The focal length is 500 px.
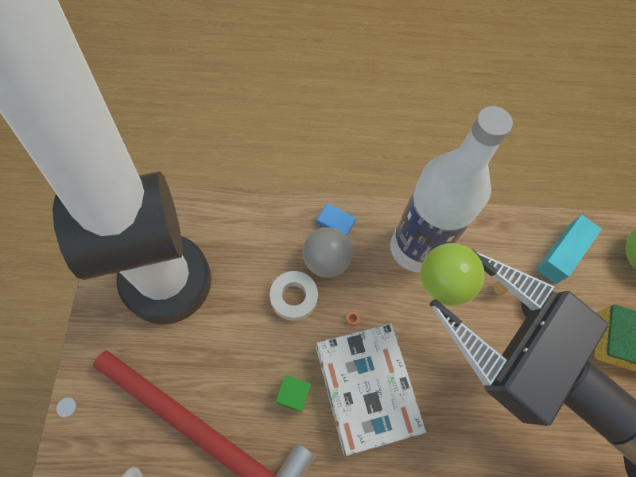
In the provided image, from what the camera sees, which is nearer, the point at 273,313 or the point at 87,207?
the point at 87,207

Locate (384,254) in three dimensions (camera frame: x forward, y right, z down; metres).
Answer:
(0.704, 0.093, 0.022)

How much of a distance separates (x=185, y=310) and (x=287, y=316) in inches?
5.05

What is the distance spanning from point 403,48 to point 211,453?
1.69 metres

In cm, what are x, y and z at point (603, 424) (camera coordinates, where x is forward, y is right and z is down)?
(49.0, 27.8, 18.1)

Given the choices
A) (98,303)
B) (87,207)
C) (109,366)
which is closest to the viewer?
(87,207)

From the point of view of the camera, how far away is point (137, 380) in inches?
23.77

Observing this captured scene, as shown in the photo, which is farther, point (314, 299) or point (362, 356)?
point (314, 299)

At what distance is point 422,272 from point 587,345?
0.18m

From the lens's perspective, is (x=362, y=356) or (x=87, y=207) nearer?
(x=87, y=207)

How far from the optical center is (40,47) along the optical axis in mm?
311

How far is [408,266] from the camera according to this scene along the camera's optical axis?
686mm

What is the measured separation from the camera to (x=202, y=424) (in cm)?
59.0

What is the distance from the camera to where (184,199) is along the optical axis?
0.72 metres

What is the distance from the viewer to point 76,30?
185.7 cm

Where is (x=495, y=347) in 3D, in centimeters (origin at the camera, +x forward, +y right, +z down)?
(66.0, 23.4, 14.4)

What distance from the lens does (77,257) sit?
1.500 feet

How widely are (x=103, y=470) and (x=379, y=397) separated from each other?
33.4 cm

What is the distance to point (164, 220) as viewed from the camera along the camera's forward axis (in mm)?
462

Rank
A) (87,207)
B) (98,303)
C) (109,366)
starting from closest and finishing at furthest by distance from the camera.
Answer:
1. (87,207)
2. (109,366)
3. (98,303)

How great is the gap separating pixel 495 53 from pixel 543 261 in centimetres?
144.6

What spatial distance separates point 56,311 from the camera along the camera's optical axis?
1463mm

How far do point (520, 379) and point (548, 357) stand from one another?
0.04m
